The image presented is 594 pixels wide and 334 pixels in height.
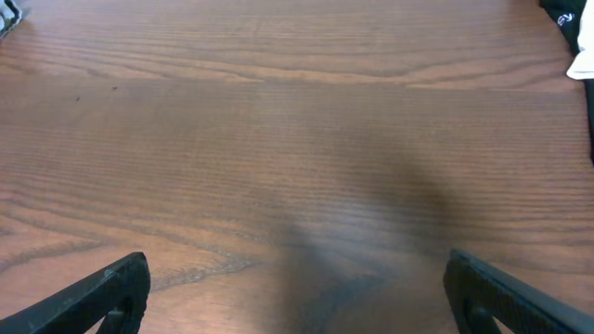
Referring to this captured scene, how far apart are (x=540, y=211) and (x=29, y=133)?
44.1 centimetres

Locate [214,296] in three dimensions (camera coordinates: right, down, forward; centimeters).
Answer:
(-5.1, 8.4, 19.2)

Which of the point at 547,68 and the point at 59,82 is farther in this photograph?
the point at 59,82

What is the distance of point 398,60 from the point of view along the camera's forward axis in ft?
1.019

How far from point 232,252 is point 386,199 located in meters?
0.117

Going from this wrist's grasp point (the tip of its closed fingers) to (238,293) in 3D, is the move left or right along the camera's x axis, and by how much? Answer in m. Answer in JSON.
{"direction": "left", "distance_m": 0.035}

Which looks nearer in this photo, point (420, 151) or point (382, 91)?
point (420, 151)

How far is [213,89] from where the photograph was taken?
305mm

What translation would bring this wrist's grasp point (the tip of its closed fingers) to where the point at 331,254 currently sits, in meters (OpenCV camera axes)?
(0.025, 0.025, 0.107)

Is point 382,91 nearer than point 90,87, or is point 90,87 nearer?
point 382,91

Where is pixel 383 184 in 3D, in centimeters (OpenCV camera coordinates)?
(6.8, 1.4, 23.0)

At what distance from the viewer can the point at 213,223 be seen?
8.71 inches

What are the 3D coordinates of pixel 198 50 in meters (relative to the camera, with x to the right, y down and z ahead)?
(-0.111, -0.133, 0.347)

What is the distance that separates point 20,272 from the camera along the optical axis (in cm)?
21.0

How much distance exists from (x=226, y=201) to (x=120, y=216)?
0.083 meters

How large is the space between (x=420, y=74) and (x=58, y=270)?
34.4 centimetres

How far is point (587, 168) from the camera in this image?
0.739 ft

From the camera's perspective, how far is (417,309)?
0.179 meters

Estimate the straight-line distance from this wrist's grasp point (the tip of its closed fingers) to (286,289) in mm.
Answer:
106

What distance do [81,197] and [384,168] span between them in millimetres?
245

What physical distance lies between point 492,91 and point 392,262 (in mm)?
196

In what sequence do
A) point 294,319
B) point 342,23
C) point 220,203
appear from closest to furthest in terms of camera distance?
point 294,319
point 220,203
point 342,23

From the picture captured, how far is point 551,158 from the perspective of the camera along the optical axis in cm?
23.2

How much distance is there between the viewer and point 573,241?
0.195 m

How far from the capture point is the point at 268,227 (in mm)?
216

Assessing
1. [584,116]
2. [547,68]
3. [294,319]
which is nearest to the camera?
[294,319]

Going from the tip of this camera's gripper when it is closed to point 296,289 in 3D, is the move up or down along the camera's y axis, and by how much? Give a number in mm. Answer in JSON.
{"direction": "down", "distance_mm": 44}
